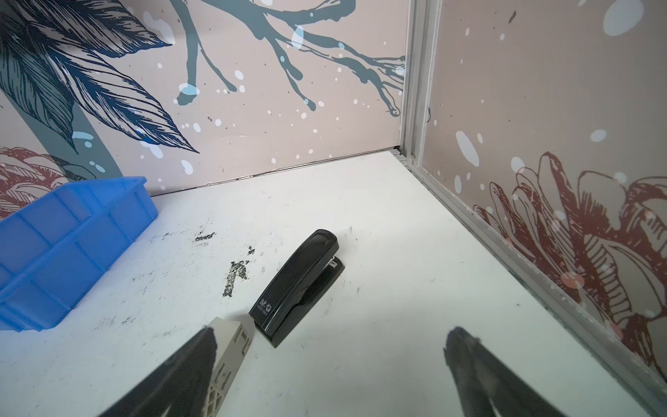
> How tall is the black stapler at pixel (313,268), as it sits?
It stands 4.8 centimetres high.
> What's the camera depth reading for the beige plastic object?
I'd say 18.3 centimetres.
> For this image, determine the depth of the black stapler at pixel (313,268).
Maybe 21.3 centimetres.
